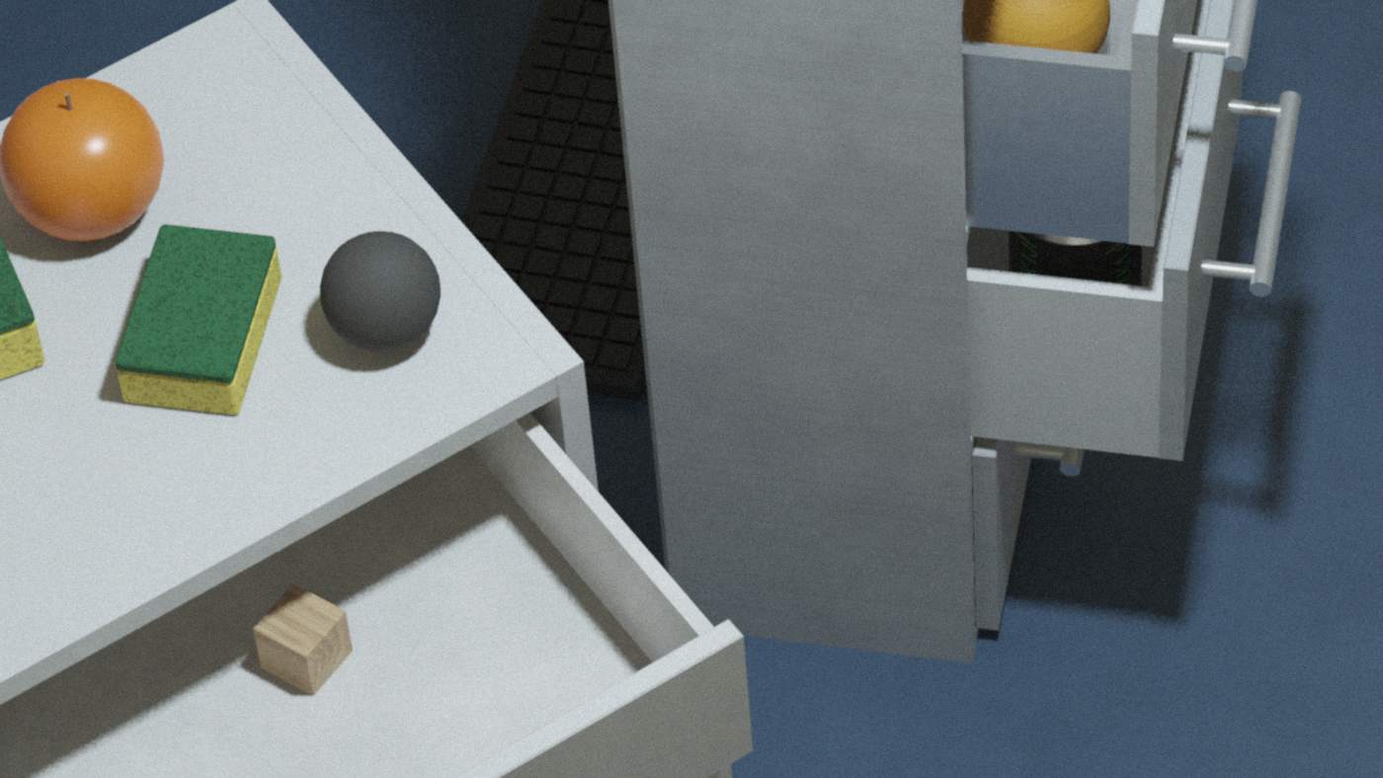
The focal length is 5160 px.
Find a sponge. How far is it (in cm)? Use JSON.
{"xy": [199, 319], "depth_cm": 240.3}
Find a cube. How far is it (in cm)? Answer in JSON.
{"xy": [303, 639], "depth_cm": 241.5}
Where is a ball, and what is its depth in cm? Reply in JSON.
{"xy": [379, 291], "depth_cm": 238.2}
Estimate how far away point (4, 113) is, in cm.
300.2
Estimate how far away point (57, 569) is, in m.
2.353
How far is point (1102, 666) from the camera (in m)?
2.709
